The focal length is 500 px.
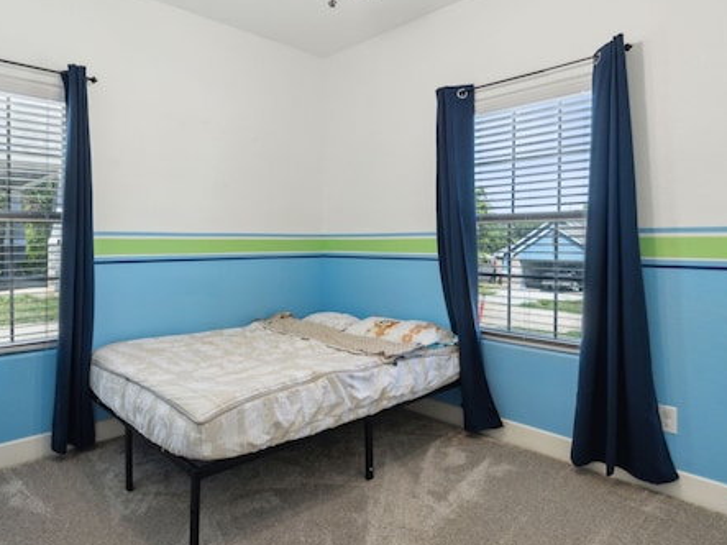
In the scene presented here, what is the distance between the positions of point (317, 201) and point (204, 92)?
122cm

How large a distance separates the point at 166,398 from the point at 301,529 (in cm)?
74

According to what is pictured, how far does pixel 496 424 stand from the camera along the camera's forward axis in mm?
2972

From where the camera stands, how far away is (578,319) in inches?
109

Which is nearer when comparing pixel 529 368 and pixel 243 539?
pixel 243 539

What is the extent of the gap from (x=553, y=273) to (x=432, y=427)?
1163 millimetres

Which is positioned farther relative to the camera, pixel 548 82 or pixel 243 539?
pixel 548 82

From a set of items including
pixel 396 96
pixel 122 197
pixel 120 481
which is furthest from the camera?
pixel 396 96

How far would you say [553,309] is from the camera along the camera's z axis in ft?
9.33

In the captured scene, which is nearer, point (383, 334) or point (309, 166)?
point (383, 334)

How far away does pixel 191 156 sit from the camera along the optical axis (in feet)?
10.0

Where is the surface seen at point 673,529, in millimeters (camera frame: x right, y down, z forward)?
(1209, 1011, 2188)

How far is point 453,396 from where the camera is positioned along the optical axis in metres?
3.20

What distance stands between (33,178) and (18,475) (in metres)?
1.48

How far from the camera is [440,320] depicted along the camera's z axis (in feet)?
10.6

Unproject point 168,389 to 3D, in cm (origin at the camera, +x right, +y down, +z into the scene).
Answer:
(-80, 47, 195)

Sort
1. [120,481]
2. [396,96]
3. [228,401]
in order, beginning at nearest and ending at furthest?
[228,401] < [120,481] < [396,96]

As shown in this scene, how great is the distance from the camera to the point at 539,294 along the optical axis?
9.48 feet

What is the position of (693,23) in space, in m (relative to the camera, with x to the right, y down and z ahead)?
(1.42, -1.09, 2.31)

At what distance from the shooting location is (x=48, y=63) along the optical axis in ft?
7.81

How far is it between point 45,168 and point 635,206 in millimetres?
2928

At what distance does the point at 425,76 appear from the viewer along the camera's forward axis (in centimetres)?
322

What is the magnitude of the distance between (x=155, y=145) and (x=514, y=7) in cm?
222
